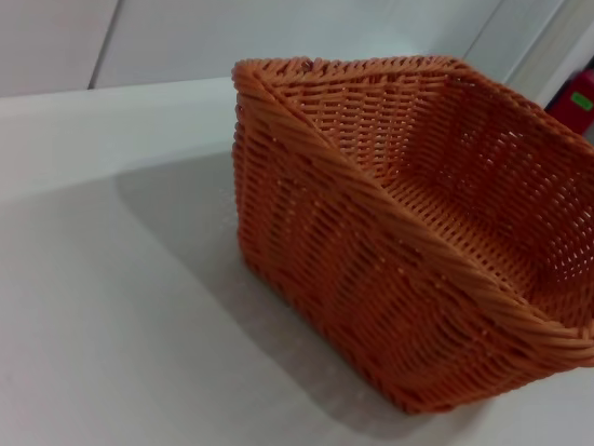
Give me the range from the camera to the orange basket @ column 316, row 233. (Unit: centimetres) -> Roughly 28.2 cm.
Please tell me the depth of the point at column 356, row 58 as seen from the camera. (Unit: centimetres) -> Maybe 65.2 cm.
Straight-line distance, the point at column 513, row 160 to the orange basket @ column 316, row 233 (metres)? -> Somewhere around 0.239 m.
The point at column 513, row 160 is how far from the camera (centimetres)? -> It's 46.6 cm away.
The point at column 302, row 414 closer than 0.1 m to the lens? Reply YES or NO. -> NO.
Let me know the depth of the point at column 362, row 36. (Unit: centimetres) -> It's about 62.7 cm away.
